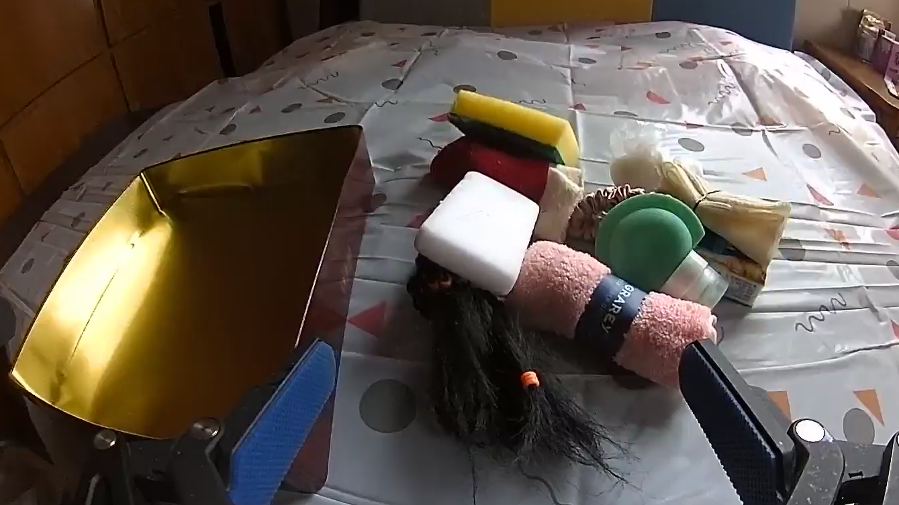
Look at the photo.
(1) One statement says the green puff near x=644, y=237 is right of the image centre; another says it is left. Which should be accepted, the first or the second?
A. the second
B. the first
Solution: B.
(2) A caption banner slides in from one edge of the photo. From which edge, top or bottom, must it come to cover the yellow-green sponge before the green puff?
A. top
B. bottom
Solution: A.
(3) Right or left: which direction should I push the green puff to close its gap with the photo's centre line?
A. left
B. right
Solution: A.
